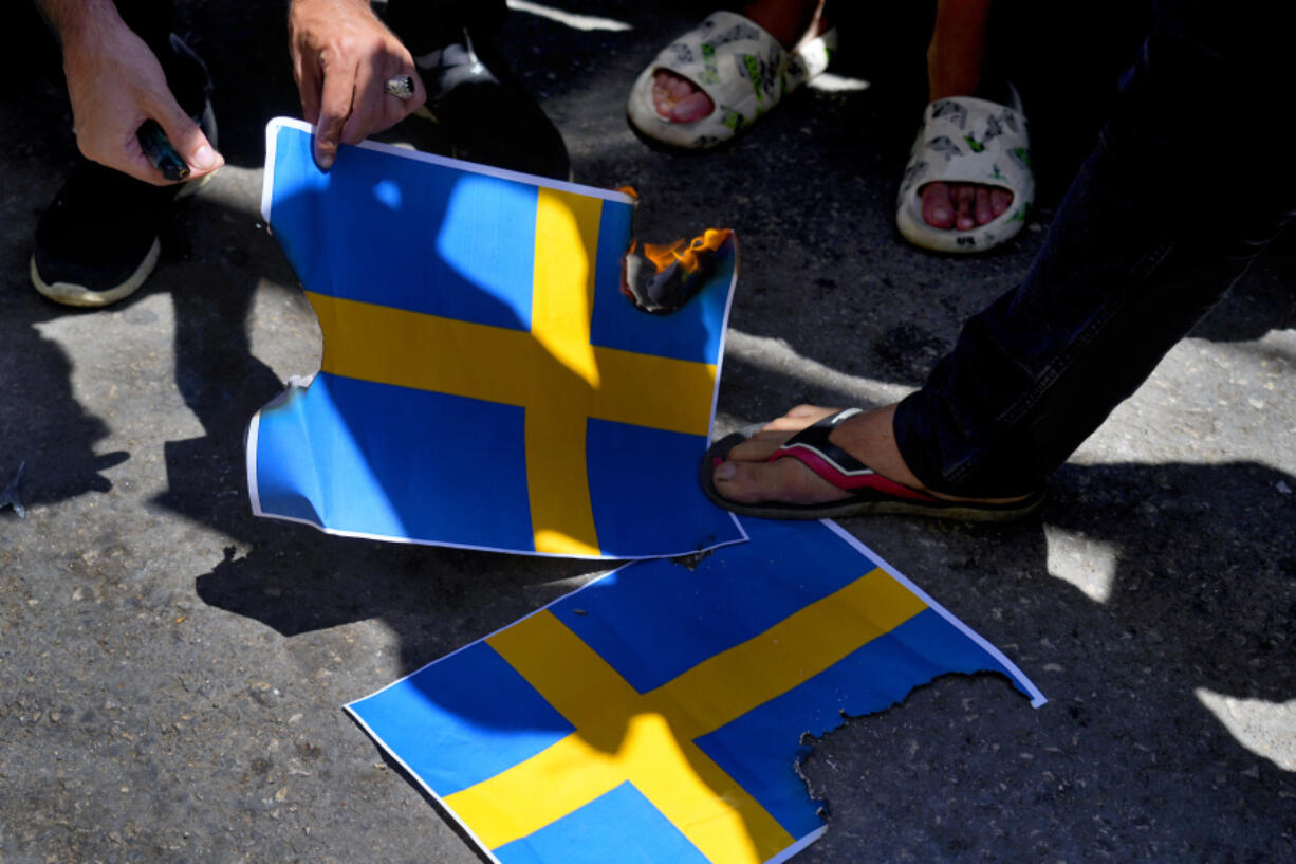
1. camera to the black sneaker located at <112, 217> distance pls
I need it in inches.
45.7 inches.
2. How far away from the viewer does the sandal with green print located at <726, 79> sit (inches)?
52.5 inches.
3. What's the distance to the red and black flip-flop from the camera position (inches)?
39.1 inches.
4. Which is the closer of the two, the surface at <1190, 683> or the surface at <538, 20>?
The surface at <1190, 683>.
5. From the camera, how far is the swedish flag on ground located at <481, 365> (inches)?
39.7 inches.
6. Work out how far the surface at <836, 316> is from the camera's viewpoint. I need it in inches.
46.8 inches.
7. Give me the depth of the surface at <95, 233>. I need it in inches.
45.3 inches.
